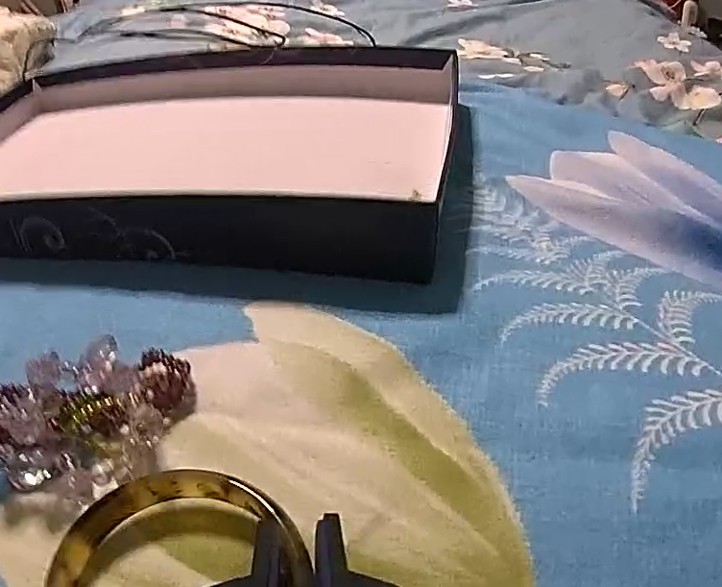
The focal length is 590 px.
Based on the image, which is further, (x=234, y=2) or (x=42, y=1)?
(x=42, y=1)

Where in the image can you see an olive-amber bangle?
(135,525)

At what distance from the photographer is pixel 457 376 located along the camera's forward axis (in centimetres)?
16.8

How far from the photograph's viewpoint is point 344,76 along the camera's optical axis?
339 millimetres

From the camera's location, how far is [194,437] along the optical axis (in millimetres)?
151

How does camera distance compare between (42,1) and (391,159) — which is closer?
(391,159)

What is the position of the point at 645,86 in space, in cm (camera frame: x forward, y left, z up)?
(68.8, -37.9, 28.6)

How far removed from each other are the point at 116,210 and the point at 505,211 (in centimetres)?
15.3

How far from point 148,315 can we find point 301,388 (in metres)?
0.07

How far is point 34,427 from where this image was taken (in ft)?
0.43

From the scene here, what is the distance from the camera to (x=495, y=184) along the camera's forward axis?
0.26 m

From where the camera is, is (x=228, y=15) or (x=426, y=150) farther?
(x=228, y=15)

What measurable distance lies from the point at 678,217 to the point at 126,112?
1.061ft

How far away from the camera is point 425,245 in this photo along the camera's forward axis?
0.632 feet

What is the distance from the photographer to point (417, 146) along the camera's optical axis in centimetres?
28.8

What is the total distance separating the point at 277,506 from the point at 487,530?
50 mm

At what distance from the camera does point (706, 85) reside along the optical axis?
65.9 cm

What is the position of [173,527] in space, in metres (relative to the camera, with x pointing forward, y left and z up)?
(0.130, 0.045, -0.056)
